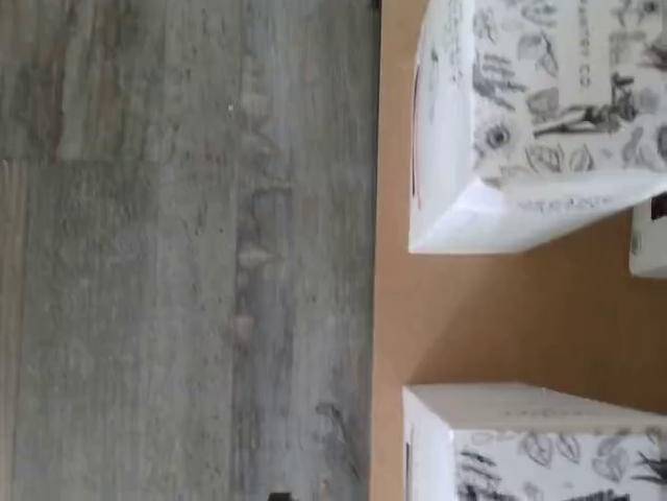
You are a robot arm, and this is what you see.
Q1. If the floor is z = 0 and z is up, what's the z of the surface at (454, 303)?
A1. 7.2 cm.

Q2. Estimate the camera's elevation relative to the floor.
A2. 43.2 cm.

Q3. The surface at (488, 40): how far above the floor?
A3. 25.3 cm.

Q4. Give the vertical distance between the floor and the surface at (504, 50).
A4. 25.4 cm.

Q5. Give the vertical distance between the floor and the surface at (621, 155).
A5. 26.0 cm.

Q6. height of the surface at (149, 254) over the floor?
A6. 0.0 cm.

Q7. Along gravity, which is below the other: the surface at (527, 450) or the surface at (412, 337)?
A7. The surface at (412, 337).

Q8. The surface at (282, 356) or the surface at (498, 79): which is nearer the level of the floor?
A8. The surface at (282, 356).

